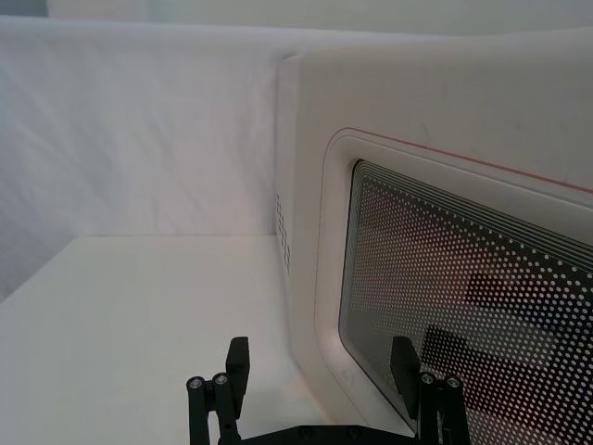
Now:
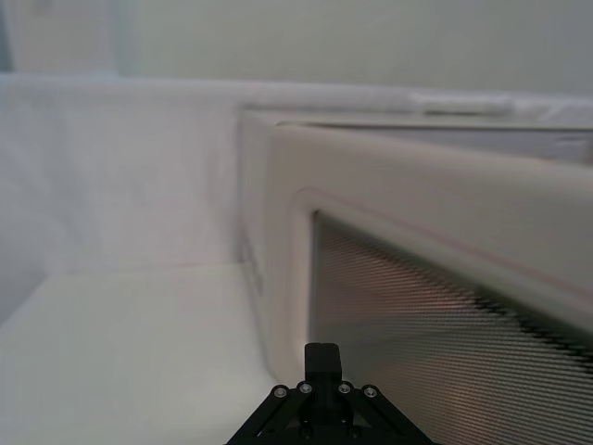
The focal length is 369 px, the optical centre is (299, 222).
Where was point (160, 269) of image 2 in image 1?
[188, 237]
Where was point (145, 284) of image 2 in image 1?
[170, 252]
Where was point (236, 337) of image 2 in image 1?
[260, 318]
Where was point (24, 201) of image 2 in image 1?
[50, 158]
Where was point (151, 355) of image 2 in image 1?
[165, 330]
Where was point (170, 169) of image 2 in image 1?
[199, 128]
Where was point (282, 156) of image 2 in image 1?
[314, 89]
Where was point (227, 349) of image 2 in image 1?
[248, 329]
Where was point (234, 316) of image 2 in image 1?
[261, 293]
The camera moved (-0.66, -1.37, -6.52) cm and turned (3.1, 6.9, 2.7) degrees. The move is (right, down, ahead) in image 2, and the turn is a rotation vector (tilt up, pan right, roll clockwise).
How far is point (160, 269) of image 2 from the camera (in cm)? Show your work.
In image 1: (188, 237)
Lens distortion: small
With the camera's turn undone = (188, 237) rotated by (-3.1, -6.9, -2.7) degrees = (138, 265)
Parallax in x = 138 - 160 = -22 px
Pixels from centre = 138 - 299 = -161 px
Depth = (focal length · move right - pixels from centre · move ahead) / parallax = (369 · (-0.66) - (-161) · (-6.52)) / (-22) = (-243.54 - 1049.72) / (-22) = -1293.26 / (-22) = 58.8 cm
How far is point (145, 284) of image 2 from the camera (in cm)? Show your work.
In image 1: (170, 252)
Lens distortion: small
With the camera's turn undone = (170, 252) rotated by (-3.1, -6.9, -2.7) degrees = (119, 282)
Parallax in x = 119 - 145 = -26 px
Pixels from centre = 119 - 299 = -180 px
Depth = (focal length · move right - pixels from centre · move ahead) / parallax = (369 · (-0.66) - (-180) · (-6.52)) / (-26) = (-243.54 - 1173.6) / (-26) = -1417.14 / (-26) = 54.5 cm
